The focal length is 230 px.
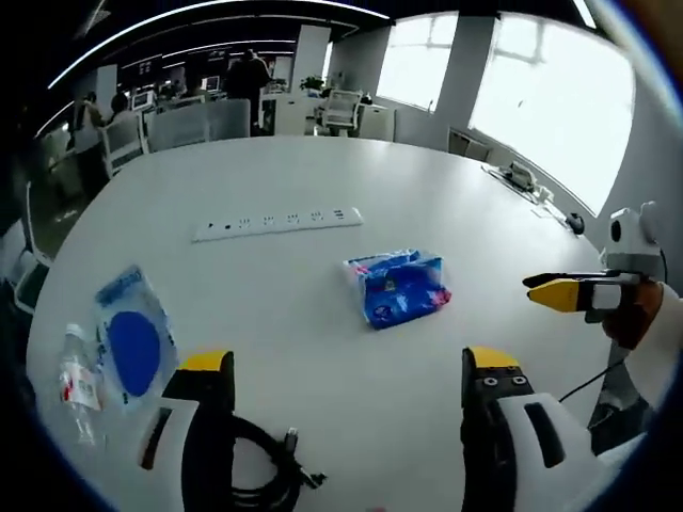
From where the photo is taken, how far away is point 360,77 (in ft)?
12.30

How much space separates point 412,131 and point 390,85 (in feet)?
9.65

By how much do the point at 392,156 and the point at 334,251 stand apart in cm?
58.0

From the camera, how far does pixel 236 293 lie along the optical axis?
0.24 metres

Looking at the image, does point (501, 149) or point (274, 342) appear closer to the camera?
point (274, 342)

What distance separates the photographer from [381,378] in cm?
20.2

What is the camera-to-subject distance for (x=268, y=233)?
0.34m

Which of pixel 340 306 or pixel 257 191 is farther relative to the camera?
pixel 257 191

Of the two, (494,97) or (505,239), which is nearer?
(505,239)

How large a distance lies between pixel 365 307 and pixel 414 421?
14.0 centimetres

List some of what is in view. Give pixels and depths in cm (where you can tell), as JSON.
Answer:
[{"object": "blue plastic tissue pack", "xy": [398, 286], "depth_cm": 28.3}, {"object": "white power strip", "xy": [280, 225], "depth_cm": 35.2}, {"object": "coiled black cable", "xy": [257, 474]}, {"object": "small water bottle", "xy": [80, 386]}, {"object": "blue disc", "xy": [134, 340]}, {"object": "round white table", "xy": [320, 171], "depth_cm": 53.9}]

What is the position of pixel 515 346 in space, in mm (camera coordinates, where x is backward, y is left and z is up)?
(-245, -250, -138)

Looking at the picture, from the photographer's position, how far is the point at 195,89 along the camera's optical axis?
146.5cm

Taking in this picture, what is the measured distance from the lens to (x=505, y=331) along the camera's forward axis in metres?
0.26

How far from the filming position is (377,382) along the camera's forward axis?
198 mm

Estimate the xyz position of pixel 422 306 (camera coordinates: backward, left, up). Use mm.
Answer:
(-267, -93, -67)

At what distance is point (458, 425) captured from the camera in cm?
16.4

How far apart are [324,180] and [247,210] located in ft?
0.67
